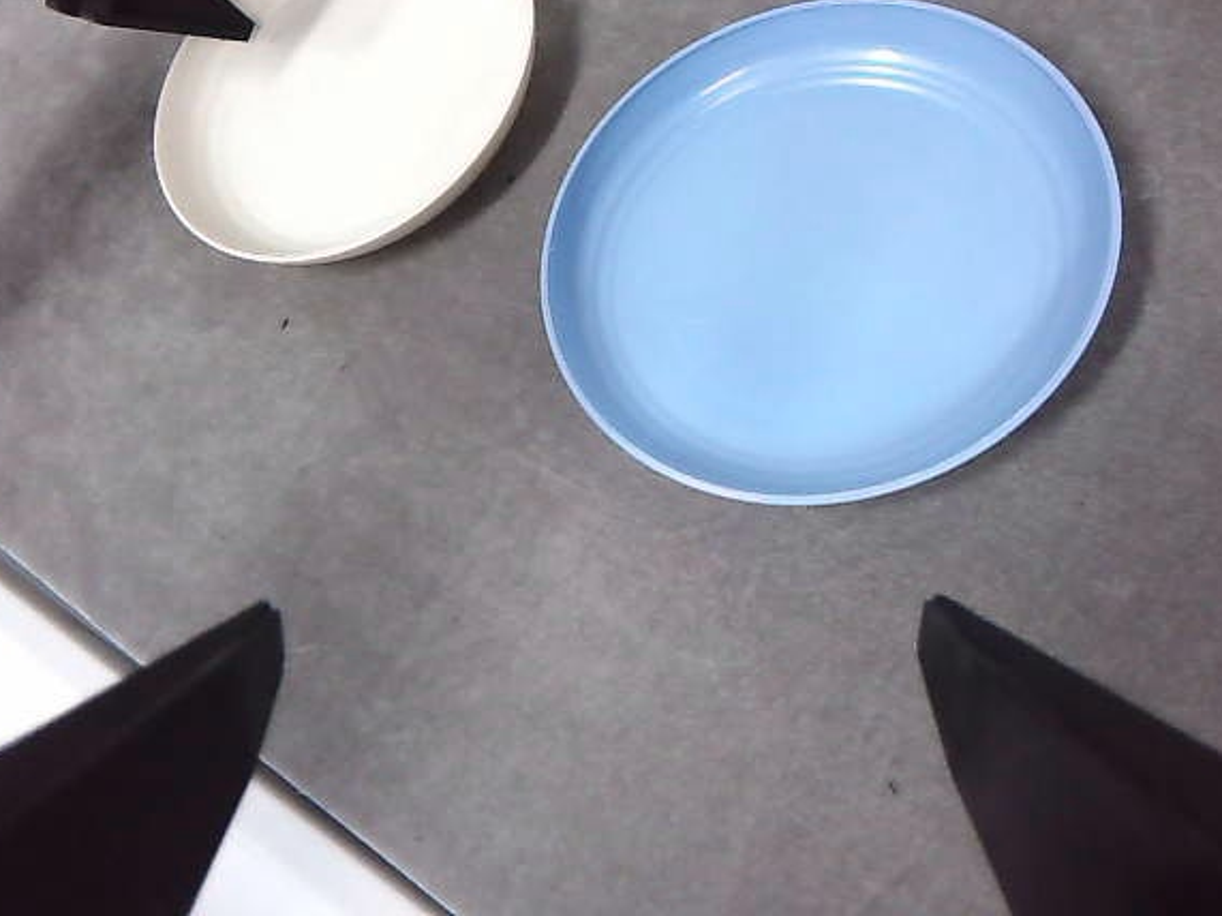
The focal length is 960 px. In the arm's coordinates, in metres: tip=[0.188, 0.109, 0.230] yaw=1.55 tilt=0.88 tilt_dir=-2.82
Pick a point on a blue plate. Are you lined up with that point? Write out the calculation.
Blue plate: at (833, 242)
Where the gripper would land, going straight down: (849, 771)
Gap right in the image ≈ 0.014 m
Gap up in the image ≈ 0.182 m
Image right, in the arm's axes = (cos(yaw), sin(yaw)) = (cos(1.55), sin(1.55)) = (0.021, 1.000)
Image up, in the arm's axes = (-sin(yaw), cos(yaw)) = (-1.000, 0.021)
Move = gap right × image right + gap up × image up = 0.014 × (0.021, 1.000) + 0.182 × (-1.000, 0.021) = (-0.182, 0.018) m
Target = tip + move = (0.188, 0.109) + (-0.182, 0.018) = (0.006, 0.127) m
Length of the move = √((-0.182)² + 0.018²) = 0.183 m
Lined up (within 0.02 m)? 0.183 ≥ 0.02, so no
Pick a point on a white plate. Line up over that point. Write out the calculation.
White plate: at (339, 71)
Where the gripper would land, going straight down: (849, 771)
Gap right in the image ≈ -0.209 m
Gap up in the image ≈ 0.321 m
Image right, in the arm's axes = (cos(yaw), sin(yaw)) = (cos(1.55), sin(1.55)) = (0.021, 1.000)
Image up, in the arm's axes = (-sin(yaw), cos(yaw)) = (-1.000, 0.021)
Move = gap right × image right + gap up × image up = -0.209 × (0.021, 1.000) + 0.321 × (-1.000, 0.021) = (-0.325, -0.202) m
Target = tip + move = (0.188, 0.109) + (-0.325, -0.202) = (-0.137, -0.093) m
Length of the move = √((-0.325)² + (-0.202)²) = 0.383 m
Lined up before the move (within 0.02 m)? 0.383 ≥ 0.02, so no
